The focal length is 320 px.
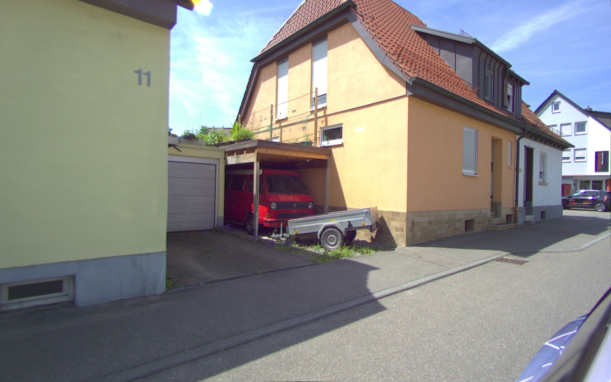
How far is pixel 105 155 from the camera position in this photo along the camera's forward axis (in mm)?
3839

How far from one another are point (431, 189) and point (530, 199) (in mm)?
8597

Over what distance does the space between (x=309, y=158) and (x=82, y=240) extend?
286 inches

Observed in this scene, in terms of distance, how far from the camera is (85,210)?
12.2ft

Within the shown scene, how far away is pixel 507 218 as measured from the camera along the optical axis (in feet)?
37.9

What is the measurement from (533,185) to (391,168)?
9.69 metres

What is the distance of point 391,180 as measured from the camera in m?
8.13

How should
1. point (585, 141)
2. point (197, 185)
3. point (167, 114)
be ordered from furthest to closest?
point (585, 141) > point (197, 185) > point (167, 114)

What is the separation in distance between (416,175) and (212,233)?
5758 mm

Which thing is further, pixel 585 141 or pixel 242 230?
pixel 585 141

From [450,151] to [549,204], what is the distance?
32.2ft

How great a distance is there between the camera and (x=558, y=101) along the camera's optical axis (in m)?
35.0

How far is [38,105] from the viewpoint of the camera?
3.44m

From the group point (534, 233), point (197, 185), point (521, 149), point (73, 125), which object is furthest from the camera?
point (521, 149)

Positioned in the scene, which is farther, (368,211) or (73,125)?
(368,211)

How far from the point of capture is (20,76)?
334 cm

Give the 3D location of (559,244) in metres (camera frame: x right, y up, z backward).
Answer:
(6.80, -1.45, -8.33)

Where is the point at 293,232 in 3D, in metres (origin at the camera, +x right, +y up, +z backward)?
(-0.20, -1.09, -7.91)

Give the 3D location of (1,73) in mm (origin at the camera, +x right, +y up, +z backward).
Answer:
(-3071, 1121, -3236)

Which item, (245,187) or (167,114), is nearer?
(167,114)

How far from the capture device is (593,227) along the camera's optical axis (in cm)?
1210

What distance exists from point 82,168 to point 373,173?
6.67 metres

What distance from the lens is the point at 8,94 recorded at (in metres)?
3.28
